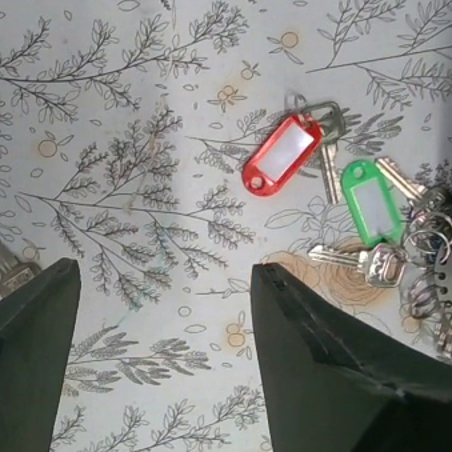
Seen from the camera, does reaching the green-tagged key seen at (375, 214) from its left put the hand between the red oval key tag seen at (295, 140) and the green-tagged key seen at (375, 214)? yes
Turn the picture a quarter turn clockwise: would the red oval key tag seen at (295, 140) be below or above the green-tagged key seen at (375, 214)? above
